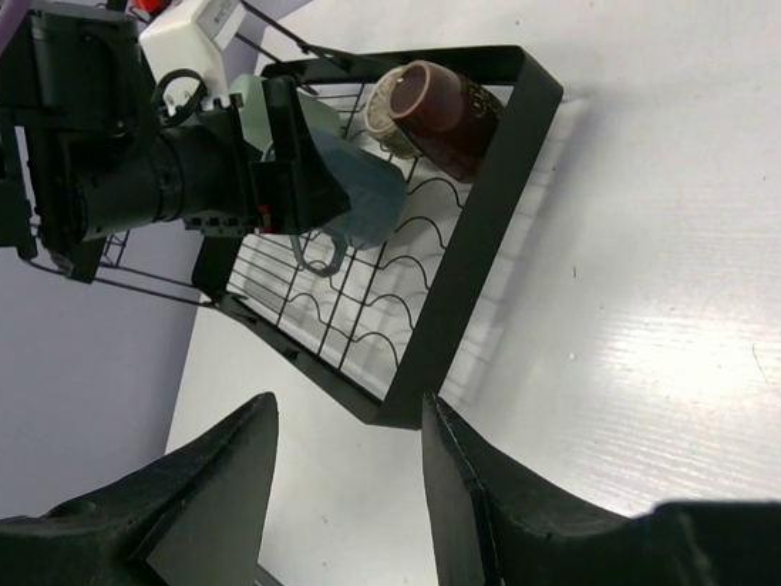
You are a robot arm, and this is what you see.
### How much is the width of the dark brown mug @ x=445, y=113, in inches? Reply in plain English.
Around 3.0 inches across.

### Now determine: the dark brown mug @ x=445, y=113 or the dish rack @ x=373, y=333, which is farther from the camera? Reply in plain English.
The dish rack sits farther back.

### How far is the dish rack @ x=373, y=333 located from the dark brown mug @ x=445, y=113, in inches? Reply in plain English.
They're about 8.0 inches apart.

